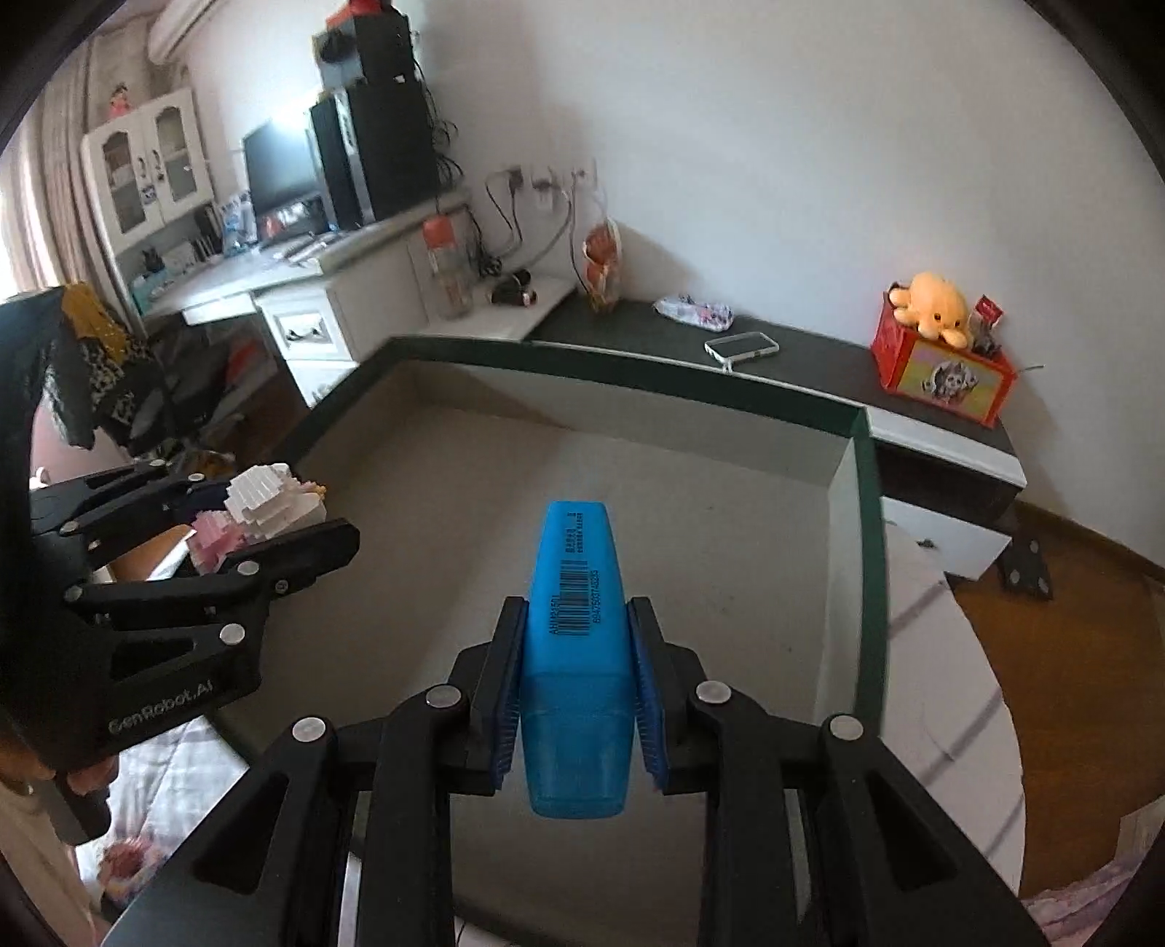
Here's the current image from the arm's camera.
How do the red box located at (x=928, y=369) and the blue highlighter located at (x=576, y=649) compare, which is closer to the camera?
the blue highlighter
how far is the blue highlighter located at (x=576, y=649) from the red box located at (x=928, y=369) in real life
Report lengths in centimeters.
around 100.4 centimeters
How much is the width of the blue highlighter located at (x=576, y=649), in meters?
around 0.025 meters
